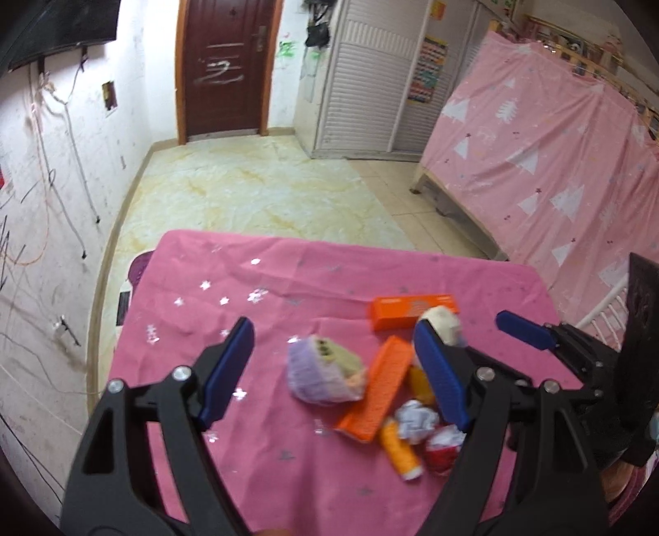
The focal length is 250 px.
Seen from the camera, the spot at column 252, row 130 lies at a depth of 223 cm.
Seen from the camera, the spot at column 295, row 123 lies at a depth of 226 cm.
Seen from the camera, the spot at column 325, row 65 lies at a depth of 148 cm.
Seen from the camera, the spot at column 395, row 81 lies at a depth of 171 cm.
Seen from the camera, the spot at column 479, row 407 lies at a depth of 6 cm.
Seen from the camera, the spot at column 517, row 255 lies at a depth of 121 cm.
